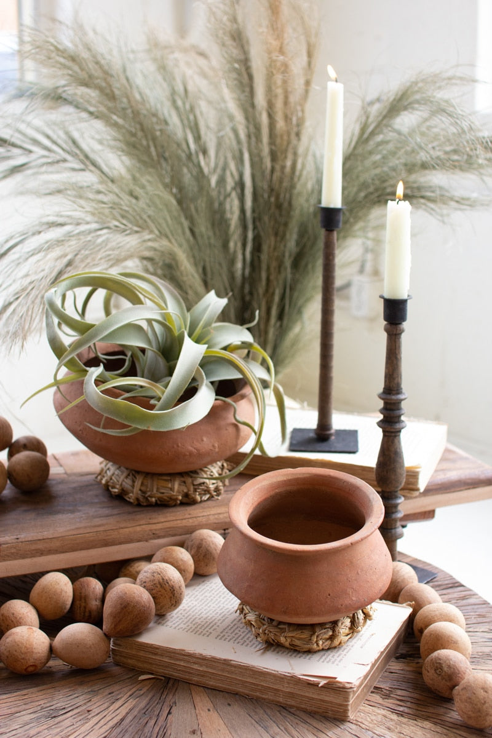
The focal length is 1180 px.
- Would you say the old book @ (257, 665) lies more than 2000 mm from where the camera is?
- No.
- Give me the depth of the black metal candlestick @ (392, 425). Give it in mm.
- Depth: 1082 mm.
- How much more remote from the camera is the air plant @ (154, 353) than the woven seagrass coaster under pot @ (305, 631) in mm?
- That's about 173 mm.
